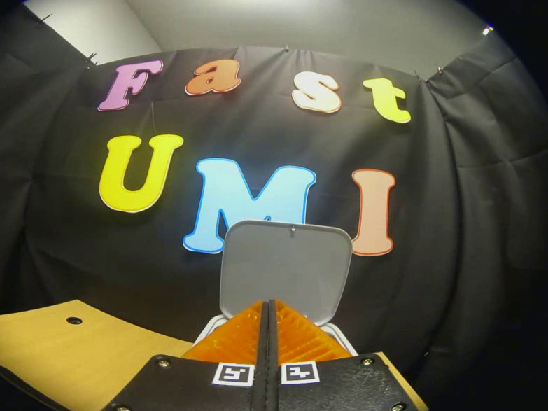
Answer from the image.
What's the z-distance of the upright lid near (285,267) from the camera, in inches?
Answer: Estimated at 12.5 in.
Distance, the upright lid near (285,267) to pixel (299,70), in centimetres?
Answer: It's about 84.4 cm.
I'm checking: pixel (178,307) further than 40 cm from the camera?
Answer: yep
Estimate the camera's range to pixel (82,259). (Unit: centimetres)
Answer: It's about 52.7 cm away.
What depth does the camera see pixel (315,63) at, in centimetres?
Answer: Close to 76.4 cm.
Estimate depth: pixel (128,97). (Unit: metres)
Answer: The camera is 0.633 m from pixel (128,97).
